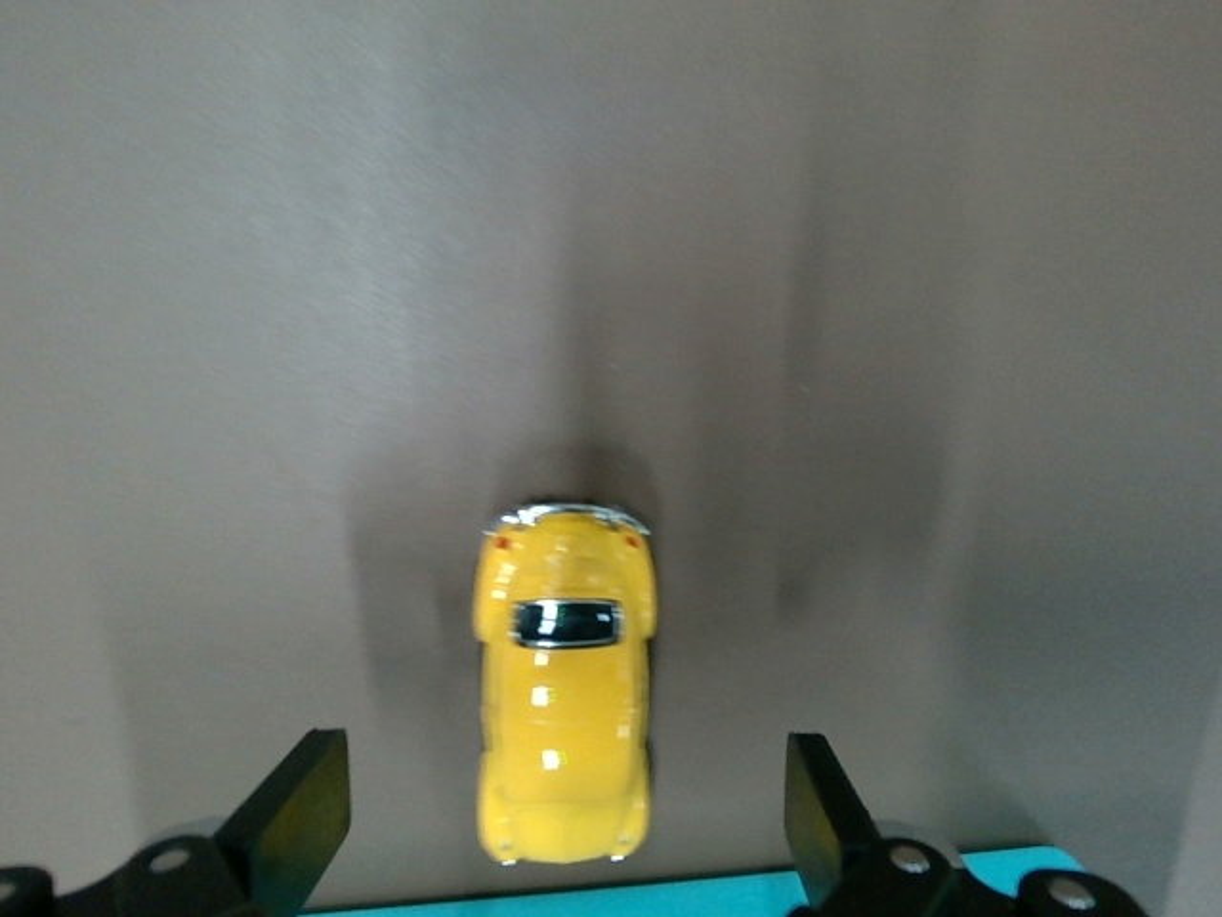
The real-world length of the yellow beetle car near (566,597) comes to approximately 0.09 meters.
A grasp on the yellow beetle car near (566,597) requires a jaw opening of about 0.04 meters.
Seen from the camera, the yellow beetle car near (566,597) lies at a depth of 0.17 meters.
